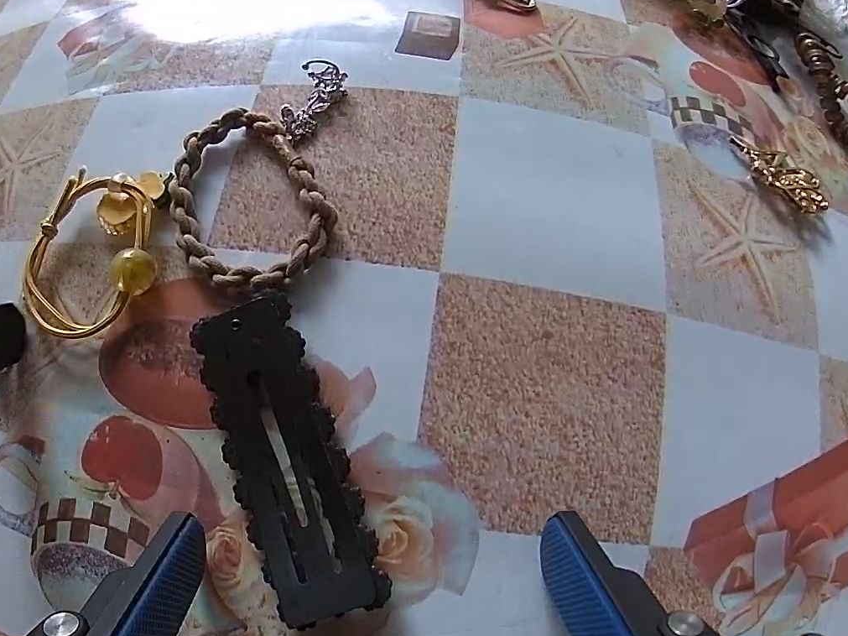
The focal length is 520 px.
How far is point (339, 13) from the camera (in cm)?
15.5
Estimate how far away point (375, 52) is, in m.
0.150
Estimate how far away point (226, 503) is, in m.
0.124
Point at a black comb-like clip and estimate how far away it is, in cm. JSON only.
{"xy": [312, 537], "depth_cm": 11.4}
